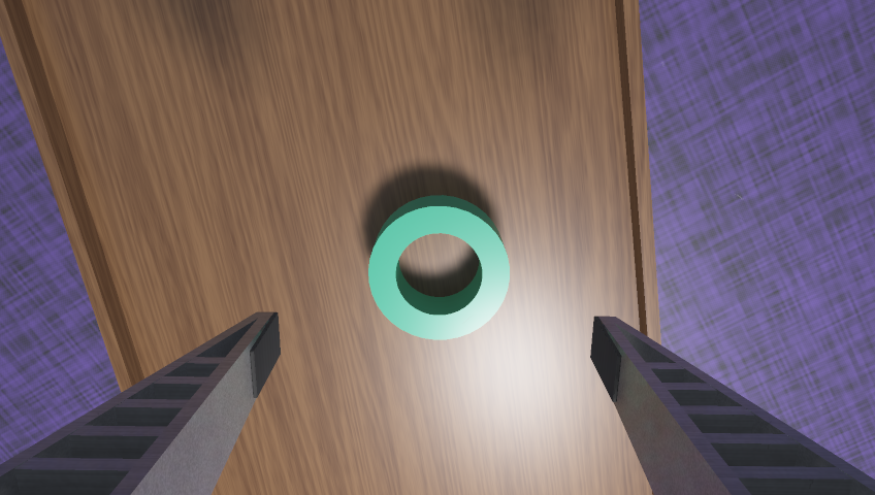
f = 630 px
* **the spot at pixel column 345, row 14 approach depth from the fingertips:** 3.8 inches.
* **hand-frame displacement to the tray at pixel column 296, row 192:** 2.1 inches left, 0.6 inches up and 3.8 inches forward.
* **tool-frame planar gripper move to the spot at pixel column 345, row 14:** 1.3 inches left and 3.1 inches up.
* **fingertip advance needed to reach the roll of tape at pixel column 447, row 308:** 3.2 inches.
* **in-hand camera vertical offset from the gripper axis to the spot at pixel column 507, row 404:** 3.0 inches down.
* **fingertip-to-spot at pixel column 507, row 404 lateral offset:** 1.2 inches right.
